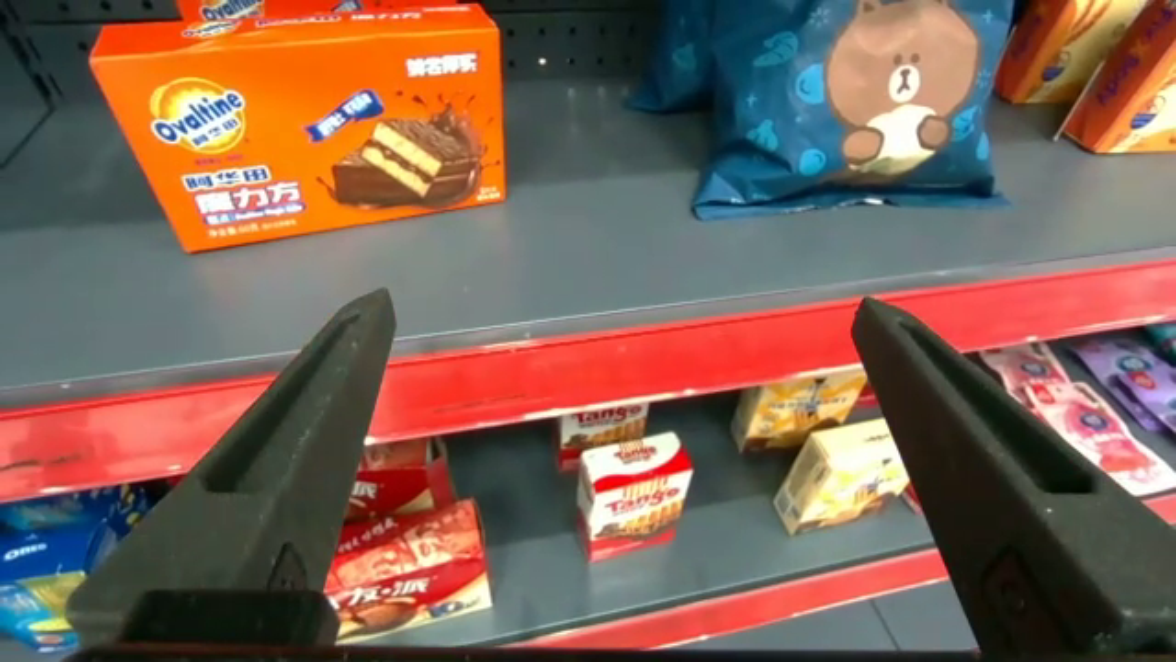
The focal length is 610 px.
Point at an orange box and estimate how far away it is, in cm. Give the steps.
Location: (302, 120)
Endpoints: (126, 137), (499, 75)
Size in pixels = √((499 - 126)² + (137 - 75)²) = 378 px
Actual size ≈ 17.9 cm
Distance = focal length · actual size / size in pixels = 610 · 17.9 / 378 = 28.9 cm
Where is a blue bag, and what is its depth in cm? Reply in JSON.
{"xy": [855, 92], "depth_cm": 33.1}
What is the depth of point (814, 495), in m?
0.631
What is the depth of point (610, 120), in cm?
46.8
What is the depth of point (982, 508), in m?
0.083
